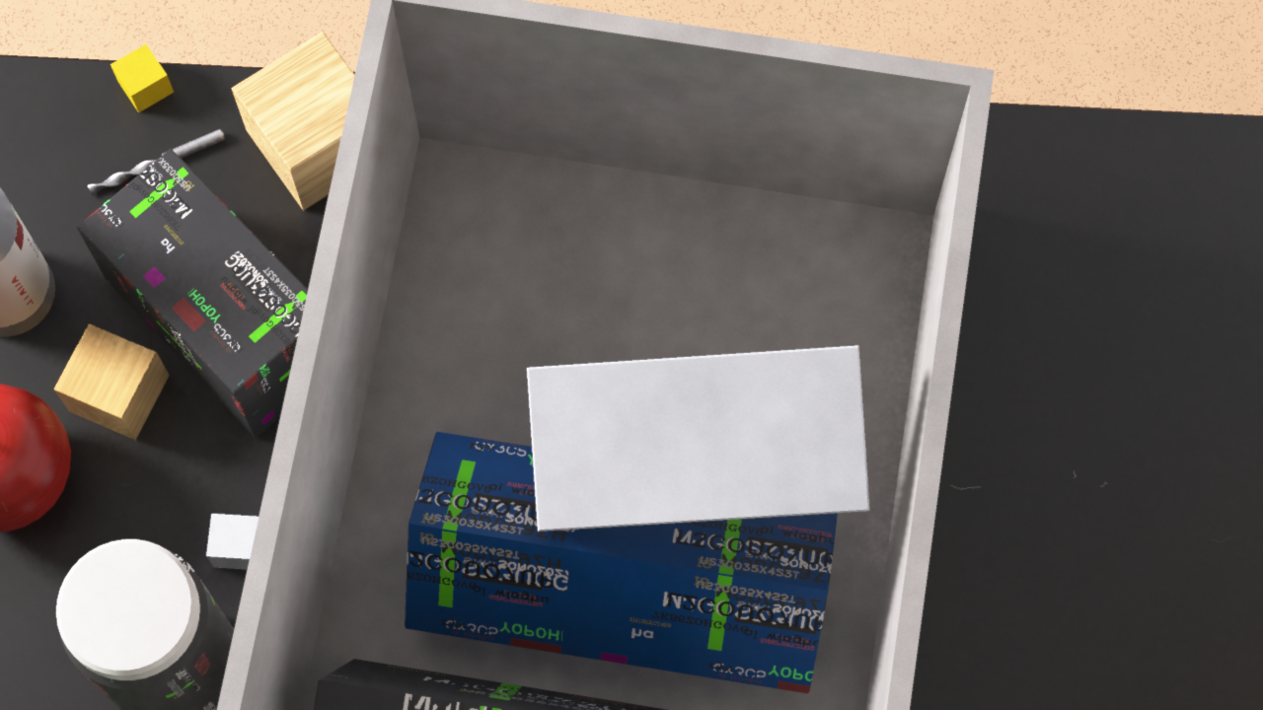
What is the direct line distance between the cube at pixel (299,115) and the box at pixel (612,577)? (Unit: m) ~0.3m
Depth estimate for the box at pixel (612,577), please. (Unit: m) Estimated at 1.3m.
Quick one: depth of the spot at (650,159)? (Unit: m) Roughly 1.4m from the viewpoint.
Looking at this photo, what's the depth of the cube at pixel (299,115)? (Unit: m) About 1.4m.
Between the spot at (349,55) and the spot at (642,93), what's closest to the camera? The spot at (642,93), by the look of it.
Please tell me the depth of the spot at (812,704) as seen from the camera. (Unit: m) I'd say 1.3m.
